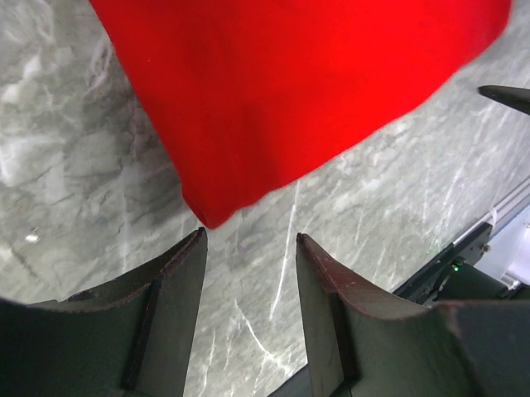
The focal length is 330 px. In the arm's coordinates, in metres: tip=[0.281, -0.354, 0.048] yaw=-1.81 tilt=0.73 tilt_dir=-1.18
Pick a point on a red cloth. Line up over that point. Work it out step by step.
Red cloth: at (254, 90)
Spot straight below the gripper: (224, 216)
Error right in the picture ~ 0.019 m
Error up in the picture ~ 0.061 m
Picture right, in the arm's axes = (cos(yaw), sin(yaw)) = (cos(-1.81), sin(-1.81)) = (-0.237, -0.972)
Picture up, in the arm's axes = (-sin(yaw), cos(yaw)) = (0.972, -0.237)
Move = error right * picture right + error up * picture up = 0.019 * (-0.237, -0.972) + 0.061 * (0.972, -0.237) = (0.055, -0.033) m
New position = tip + move = (0.281, -0.354) + (0.055, -0.033) = (0.336, -0.387) m
Distance to move = sqrt(0.055**2 + (-0.033)**2) = 0.064 m
Lined up before the move (within 0.02 m)? 0.064 >= 0.02, so no
